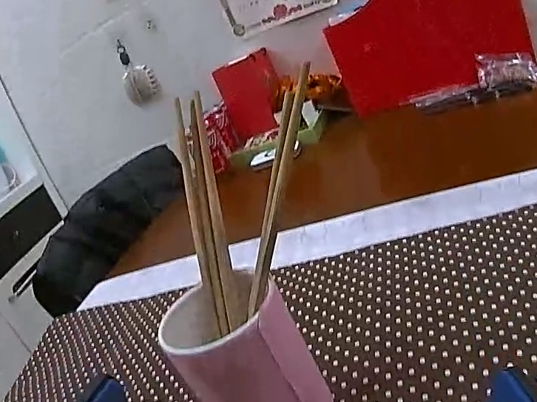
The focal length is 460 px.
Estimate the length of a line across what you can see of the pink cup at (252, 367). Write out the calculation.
Real size ≈ 7.7 cm
Endpoints: (196, 397), (303, 341)
Size in pixels = sqrt((303 - 196)^2 + (397 - 341)^2) = 121 px
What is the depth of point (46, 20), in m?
1.106
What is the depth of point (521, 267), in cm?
36.1
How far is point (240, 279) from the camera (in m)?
0.305
